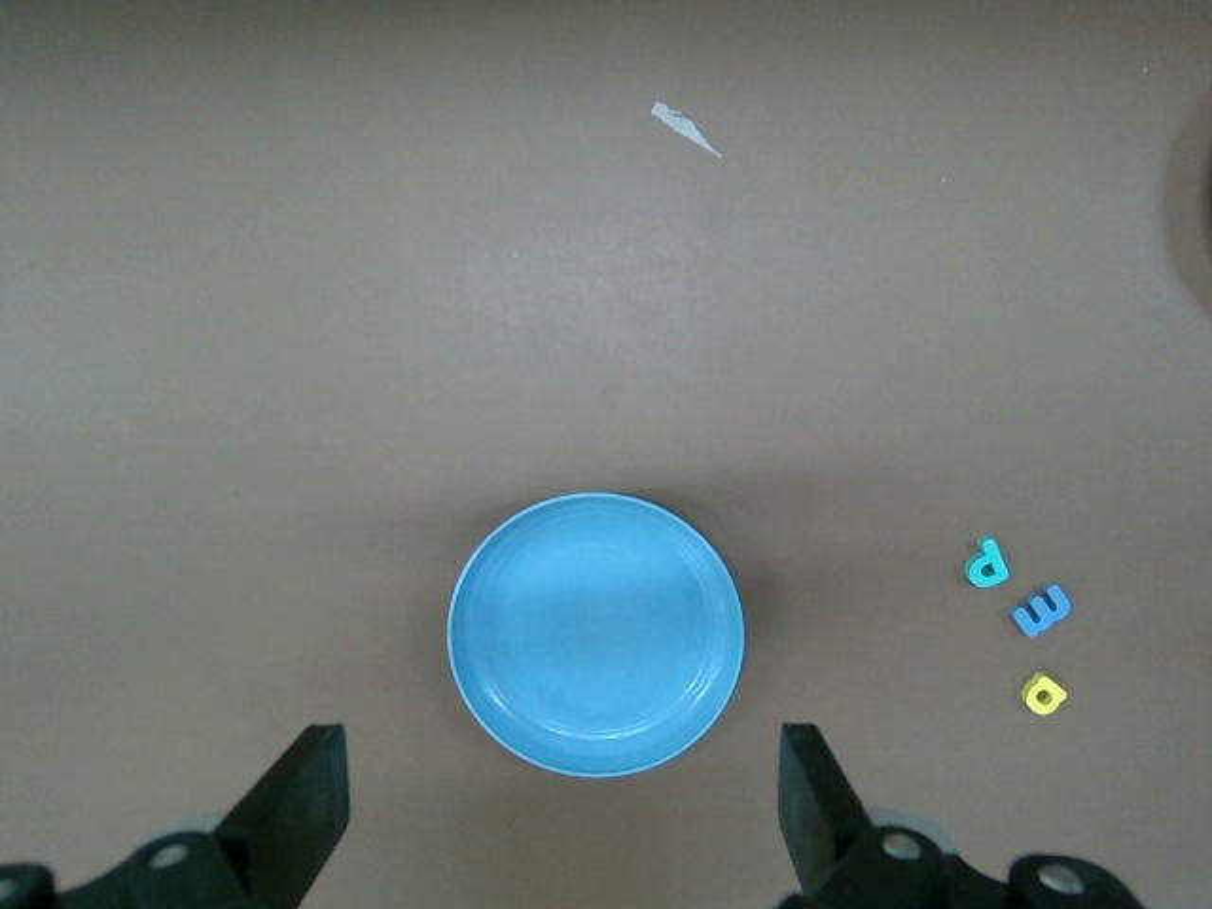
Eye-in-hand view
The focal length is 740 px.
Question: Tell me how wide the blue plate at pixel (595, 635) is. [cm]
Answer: 19.6

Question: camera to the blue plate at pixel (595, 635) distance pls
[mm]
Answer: 507

